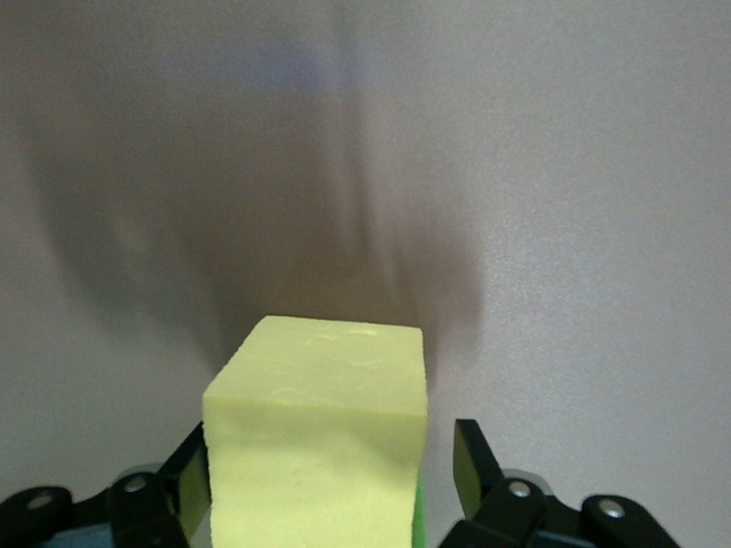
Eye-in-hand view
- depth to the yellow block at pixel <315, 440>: 12.1 centimetres
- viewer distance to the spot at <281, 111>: 15.0 centimetres
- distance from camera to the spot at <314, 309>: 17.1 centimetres
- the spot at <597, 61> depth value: 13.9 centimetres
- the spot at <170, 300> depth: 17.3 centimetres
